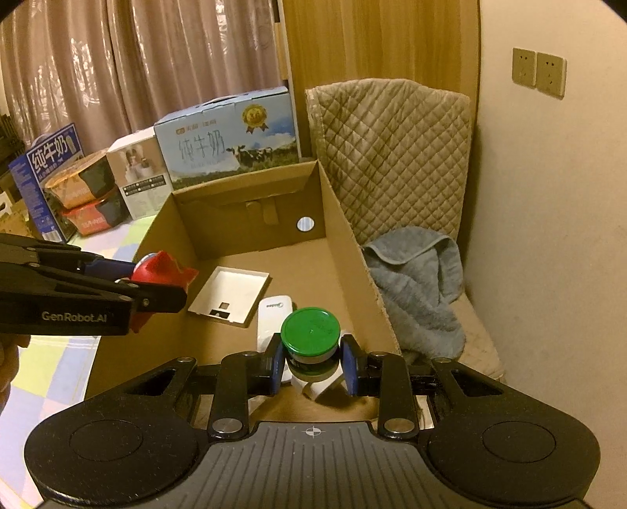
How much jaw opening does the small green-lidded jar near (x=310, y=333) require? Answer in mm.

~24 millimeters

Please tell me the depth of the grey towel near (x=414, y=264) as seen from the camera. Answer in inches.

~27.8 inches

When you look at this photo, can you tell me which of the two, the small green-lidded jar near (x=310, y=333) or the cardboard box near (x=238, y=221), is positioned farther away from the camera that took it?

the cardboard box

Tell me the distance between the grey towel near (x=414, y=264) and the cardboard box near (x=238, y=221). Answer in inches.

~18.5 inches

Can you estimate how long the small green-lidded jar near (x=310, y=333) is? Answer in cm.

~3.6 centimeters

